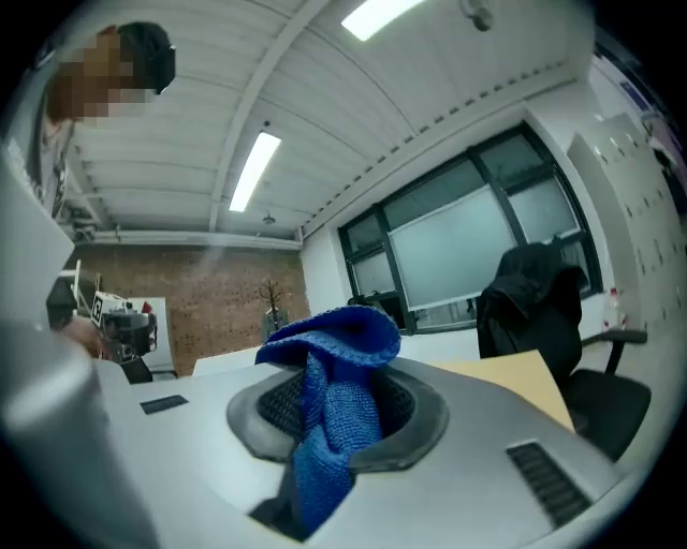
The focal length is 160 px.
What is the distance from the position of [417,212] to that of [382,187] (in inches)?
26.52

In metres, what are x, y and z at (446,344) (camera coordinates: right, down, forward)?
(1.325, 0.897, 1.720)

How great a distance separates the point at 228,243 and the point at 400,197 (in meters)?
3.173

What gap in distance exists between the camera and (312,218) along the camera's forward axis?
331.6cm

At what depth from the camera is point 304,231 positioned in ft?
11.787

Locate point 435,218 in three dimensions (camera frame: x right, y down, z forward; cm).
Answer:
(138.0, -79.5, 208.6)

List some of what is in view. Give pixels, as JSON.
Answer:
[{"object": "cloth", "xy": [327, 402]}]

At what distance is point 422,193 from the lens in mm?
2237

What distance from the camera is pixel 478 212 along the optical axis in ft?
5.444

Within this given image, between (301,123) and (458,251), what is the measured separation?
244.5 cm

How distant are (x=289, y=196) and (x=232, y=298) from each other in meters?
2.062

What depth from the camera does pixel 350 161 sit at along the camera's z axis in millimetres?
2025

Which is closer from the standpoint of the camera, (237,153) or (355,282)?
(237,153)

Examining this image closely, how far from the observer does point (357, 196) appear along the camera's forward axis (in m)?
2.509

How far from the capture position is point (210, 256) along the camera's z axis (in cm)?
251.8

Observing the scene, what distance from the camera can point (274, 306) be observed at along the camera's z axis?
9.398ft

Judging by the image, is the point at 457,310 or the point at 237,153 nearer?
the point at 237,153

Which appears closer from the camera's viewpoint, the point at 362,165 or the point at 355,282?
the point at 362,165
